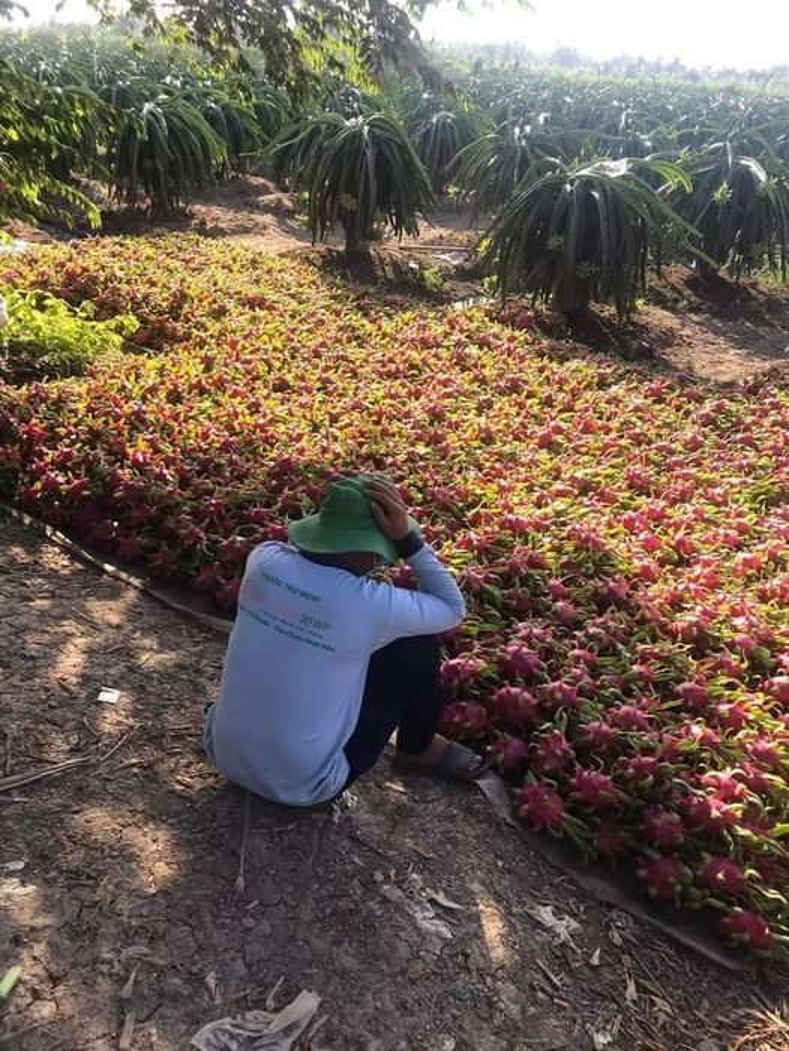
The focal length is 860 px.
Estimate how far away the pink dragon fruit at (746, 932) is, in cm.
239.5
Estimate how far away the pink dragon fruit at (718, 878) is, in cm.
250.0
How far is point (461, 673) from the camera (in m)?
3.203
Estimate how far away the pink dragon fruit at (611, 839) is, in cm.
262.5
